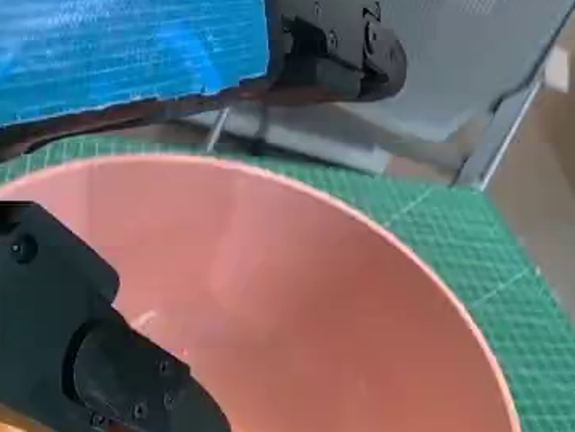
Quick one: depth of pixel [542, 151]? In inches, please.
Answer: In this image, the depth of pixel [542, 151] is roughly 93.3 in.
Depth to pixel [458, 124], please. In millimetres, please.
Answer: Pixel [458, 124] has a depth from the camera of 1026 mm.
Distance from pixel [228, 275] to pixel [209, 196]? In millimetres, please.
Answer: The vector from pixel [209, 196] to pixel [228, 275] has a length of 39 mm.
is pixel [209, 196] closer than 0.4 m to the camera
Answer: Yes
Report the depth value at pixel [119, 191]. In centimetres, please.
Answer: Pixel [119, 191] appears at a camera distance of 24.6 cm.
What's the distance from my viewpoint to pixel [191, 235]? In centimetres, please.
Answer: Pixel [191, 235] is at a depth of 27.0 cm.
